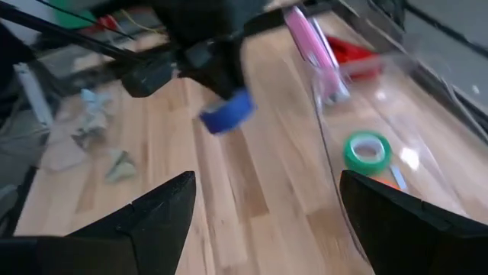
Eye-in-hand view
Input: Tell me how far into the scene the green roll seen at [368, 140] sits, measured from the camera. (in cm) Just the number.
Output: 35.4
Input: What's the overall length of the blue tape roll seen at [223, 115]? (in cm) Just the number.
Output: 6.0
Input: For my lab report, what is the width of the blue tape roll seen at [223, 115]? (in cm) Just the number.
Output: 3.3
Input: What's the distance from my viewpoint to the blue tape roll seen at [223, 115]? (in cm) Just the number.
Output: 26.4
